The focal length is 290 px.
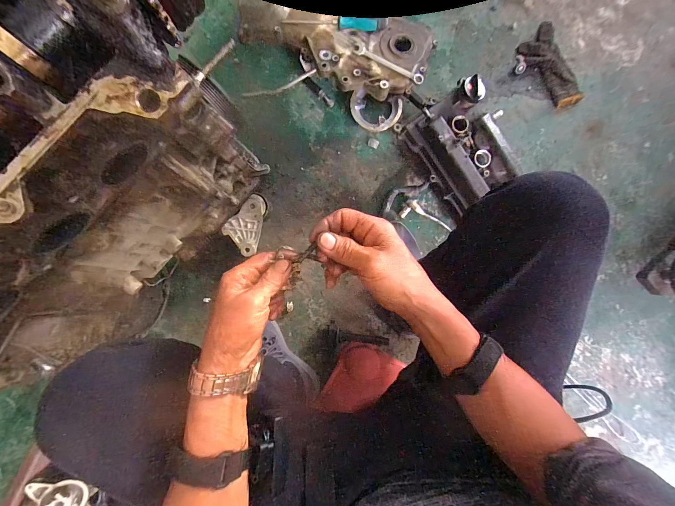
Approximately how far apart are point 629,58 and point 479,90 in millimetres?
424

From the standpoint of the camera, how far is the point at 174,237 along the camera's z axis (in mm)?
485

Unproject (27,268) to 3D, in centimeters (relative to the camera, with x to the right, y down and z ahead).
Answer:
(-26.6, 1.3, 25.0)

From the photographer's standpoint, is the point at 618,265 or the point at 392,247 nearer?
the point at 392,247

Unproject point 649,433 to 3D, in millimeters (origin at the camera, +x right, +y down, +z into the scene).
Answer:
(774, 448, 725)

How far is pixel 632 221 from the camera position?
2.209 ft

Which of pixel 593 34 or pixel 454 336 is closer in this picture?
pixel 454 336

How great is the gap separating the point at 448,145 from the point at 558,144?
315 mm

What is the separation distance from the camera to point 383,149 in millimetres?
685

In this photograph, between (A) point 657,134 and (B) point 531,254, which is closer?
(B) point 531,254

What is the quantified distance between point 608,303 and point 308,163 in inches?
31.58

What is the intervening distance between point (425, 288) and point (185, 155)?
12.59 inches

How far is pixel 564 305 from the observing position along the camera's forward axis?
0.994 feet

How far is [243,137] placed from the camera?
682 mm

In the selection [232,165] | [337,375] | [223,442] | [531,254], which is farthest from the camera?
[337,375]

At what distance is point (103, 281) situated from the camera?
16.85 inches

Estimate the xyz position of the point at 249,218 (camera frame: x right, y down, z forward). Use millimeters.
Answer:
(-194, -77, 645)

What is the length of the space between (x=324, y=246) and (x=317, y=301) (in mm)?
431

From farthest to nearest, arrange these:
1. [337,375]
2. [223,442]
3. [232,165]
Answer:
1. [337,375]
2. [232,165]
3. [223,442]

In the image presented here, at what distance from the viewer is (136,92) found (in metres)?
0.179

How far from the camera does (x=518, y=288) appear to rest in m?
0.346

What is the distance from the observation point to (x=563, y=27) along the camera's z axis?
0.686 meters

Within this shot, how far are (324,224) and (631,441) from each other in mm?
988
